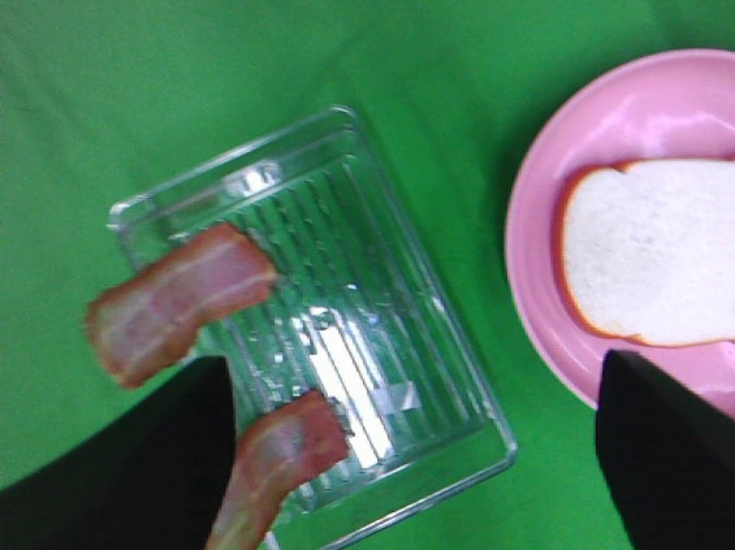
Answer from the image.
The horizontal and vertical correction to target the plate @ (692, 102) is 16.0cm to the right and 1.1cm up.
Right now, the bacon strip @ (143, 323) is 21.6cm from the gripper tips.
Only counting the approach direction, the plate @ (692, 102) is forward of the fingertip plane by 26.0cm.
